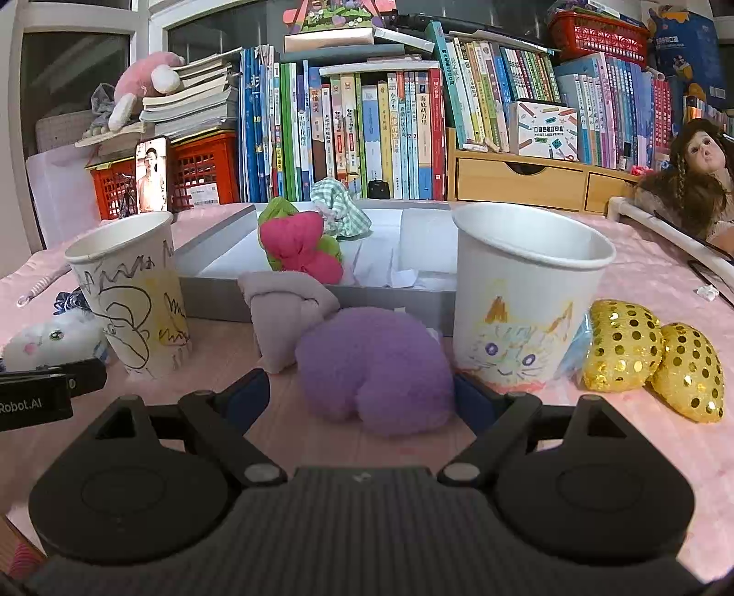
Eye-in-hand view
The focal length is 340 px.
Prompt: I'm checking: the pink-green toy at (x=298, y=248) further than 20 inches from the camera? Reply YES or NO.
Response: NO

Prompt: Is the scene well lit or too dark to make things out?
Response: The scene is well lit, and the objects are easy to make out.

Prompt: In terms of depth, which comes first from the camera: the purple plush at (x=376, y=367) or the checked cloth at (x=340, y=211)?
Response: purple plush

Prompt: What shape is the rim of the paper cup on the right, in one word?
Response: Round

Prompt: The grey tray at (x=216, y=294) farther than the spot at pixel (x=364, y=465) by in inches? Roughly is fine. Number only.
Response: 4

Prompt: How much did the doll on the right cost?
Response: Can't tell from the photo.

